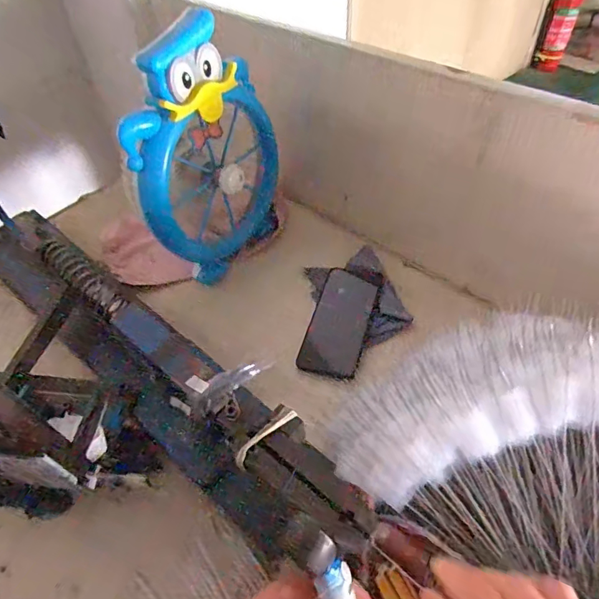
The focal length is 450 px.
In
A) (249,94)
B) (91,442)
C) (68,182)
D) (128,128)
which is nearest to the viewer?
(91,442)

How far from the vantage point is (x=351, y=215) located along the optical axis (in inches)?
26.79

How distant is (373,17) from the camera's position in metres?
1.739

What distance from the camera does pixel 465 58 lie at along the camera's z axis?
1882mm

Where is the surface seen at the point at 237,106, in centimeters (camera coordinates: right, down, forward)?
(-8.1, -25.3, 59.7)

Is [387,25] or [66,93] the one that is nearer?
[66,93]

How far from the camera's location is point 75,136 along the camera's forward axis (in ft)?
3.468

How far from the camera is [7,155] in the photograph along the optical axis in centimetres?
91.7

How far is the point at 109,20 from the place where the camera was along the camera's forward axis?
100.4cm

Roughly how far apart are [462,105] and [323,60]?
0.193 m

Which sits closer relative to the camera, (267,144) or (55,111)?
(267,144)

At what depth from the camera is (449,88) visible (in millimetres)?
481

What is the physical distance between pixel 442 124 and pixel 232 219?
313 millimetres

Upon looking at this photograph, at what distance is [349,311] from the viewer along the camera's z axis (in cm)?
59.3

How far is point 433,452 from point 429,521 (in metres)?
0.063

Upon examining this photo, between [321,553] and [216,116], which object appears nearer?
[321,553]

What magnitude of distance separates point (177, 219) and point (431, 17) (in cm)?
169.4

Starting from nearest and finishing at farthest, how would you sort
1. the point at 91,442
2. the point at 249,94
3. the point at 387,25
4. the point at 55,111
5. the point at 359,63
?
the point at 91,442, the point at 359,63, the point at 249,94, the point at 55,111, the point at 387,25

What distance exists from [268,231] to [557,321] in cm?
43.0

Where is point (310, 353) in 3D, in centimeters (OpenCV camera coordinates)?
(1.4, 6.8, 56.7)

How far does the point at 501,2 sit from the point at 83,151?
5.522 feet

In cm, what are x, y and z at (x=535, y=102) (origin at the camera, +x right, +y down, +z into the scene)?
(22.4, -18.6, 42.8)

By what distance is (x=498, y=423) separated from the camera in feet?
1.156
